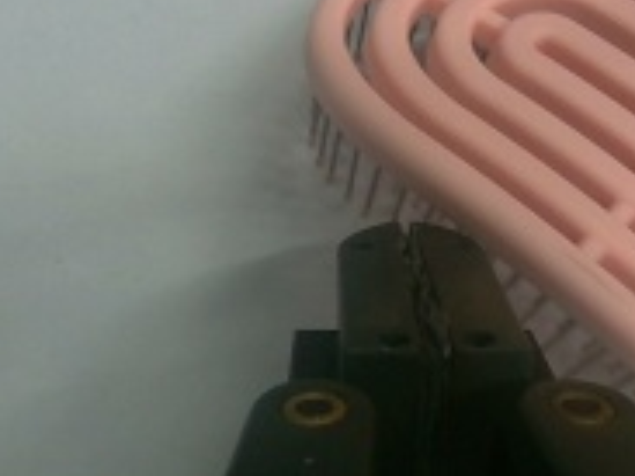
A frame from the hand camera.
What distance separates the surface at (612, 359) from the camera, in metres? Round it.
It's about 0.09 m away.
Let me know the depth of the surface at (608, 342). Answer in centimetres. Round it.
I'd estimate 9 cm.
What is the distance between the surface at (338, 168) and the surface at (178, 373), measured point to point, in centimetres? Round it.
roughly 5 cm
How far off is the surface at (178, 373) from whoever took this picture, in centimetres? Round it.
It's roughly 12 cm from the lens.
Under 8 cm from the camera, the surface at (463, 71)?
no
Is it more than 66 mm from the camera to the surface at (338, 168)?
yes
